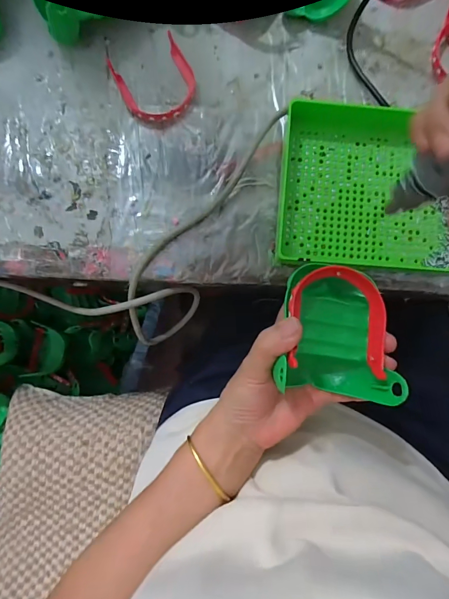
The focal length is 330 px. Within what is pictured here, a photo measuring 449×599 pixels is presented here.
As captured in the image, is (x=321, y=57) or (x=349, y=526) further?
(x=321, y=57)

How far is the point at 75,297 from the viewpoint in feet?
1.966

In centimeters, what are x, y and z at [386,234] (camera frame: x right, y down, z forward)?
(15.7, -6.3, 32.4)

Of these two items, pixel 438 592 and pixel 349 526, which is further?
pixel 349 526

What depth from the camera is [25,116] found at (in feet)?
1.092

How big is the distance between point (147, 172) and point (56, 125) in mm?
102

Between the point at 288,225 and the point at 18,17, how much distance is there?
0.333 metres

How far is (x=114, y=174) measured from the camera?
0.332m

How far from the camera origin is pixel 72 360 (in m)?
0.605

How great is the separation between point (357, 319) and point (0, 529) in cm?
55.8

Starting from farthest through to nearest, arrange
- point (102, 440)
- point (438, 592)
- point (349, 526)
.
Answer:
point (102, 440), point (349, 526), point (438, 592)

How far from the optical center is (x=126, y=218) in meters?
0.329

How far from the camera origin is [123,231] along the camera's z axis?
0.328 meters

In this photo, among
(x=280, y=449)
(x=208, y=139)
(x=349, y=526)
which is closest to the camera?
(x=349, y=526)

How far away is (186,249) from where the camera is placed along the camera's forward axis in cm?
32.9

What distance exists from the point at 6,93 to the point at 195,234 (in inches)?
9.31

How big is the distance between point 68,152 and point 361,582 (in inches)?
15.97

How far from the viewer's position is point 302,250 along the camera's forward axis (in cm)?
32.4

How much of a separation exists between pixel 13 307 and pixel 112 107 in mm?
387

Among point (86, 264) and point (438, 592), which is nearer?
point (438, 592)

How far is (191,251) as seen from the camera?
1.079ft

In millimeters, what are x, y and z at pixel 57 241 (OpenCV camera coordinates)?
(-162, -56, 325)

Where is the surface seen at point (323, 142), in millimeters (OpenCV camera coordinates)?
(97, -154, 329)
